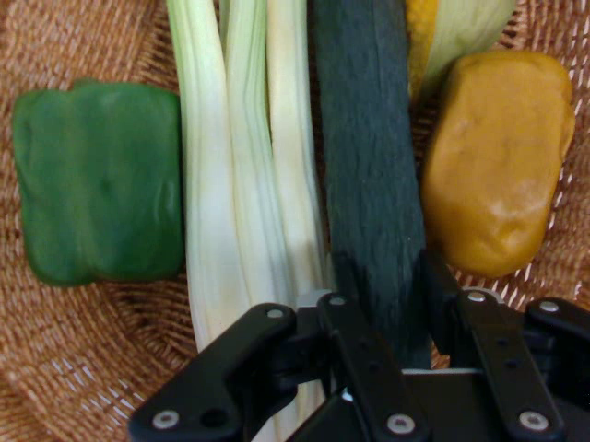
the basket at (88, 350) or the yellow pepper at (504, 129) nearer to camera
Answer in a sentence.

The nearer to the camera, of the basket at (88, 350) and the yellow pepper at (504, 129), is the yellow pepper.

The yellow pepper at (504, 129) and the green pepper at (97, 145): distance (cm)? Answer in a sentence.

Measured point to point, the yellow pepper at (504, 129) and the green pepper at (97, 145) are 15.2 centimeters apart.

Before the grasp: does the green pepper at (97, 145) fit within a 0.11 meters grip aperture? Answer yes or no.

yes

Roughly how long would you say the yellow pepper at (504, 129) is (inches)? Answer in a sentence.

In the real world, the longest dimension of the yellow pepper at (504, 129) is about 3.5 inches.

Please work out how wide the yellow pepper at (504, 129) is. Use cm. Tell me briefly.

The yellow pepper at (504, 129) has a width of 4.7 centimeters.

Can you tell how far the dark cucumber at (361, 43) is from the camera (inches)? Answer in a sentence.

The z-distance from the camera to the dark cucumber at (361, 43) is 8.0 inches.

